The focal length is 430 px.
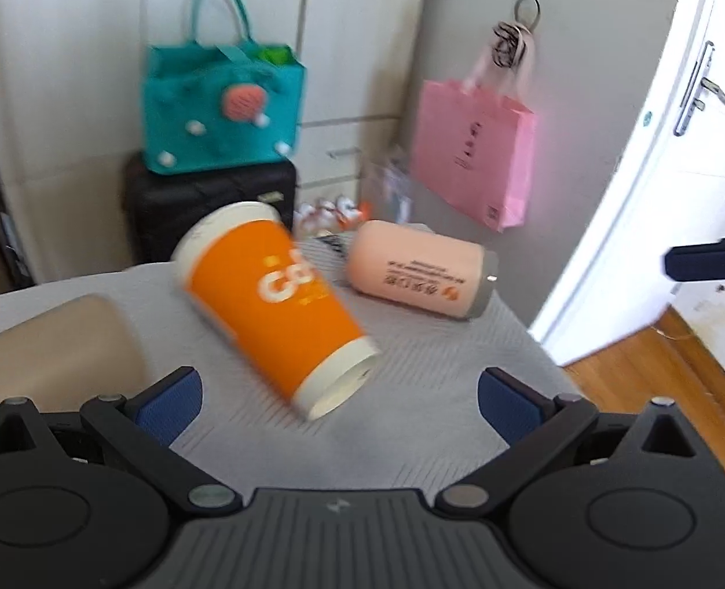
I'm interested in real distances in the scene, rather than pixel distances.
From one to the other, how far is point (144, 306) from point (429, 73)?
3.219 ft

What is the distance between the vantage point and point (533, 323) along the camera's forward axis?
3.079 ft

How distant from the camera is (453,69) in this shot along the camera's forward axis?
3.093ft

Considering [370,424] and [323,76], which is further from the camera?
[323,76]

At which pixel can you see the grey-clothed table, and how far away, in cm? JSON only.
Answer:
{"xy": [417, 376], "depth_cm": 31.1}

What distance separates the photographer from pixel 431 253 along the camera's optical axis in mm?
327

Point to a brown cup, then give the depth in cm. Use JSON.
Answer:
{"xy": [52, 344], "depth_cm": 18.3}

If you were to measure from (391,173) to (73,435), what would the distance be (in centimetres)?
114.8

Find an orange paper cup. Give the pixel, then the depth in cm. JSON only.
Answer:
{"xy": [275, 304], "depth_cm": 24.9}

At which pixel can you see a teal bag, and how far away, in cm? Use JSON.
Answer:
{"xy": [223, 104], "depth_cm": 63.9}

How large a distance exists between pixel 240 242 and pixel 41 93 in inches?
27.63

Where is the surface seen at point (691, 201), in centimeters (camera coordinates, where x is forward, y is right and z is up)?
(89.8, 89.4, 23.3)

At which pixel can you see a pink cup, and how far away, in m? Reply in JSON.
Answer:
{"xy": [417, 269], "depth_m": 0.325}

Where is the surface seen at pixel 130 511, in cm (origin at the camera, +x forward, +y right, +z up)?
(5.2, -3.4, -3.3)

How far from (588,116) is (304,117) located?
25.69 inches

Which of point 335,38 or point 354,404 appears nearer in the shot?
point 354,404

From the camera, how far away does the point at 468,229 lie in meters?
1.03

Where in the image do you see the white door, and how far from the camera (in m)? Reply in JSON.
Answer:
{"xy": [678, 145], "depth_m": 0.687}

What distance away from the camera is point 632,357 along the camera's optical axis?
4.463 ft

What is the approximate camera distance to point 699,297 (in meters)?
1.30

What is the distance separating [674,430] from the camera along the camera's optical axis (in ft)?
0.24

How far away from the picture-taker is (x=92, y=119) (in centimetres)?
68.5

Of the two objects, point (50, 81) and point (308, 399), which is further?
point (50, 81)
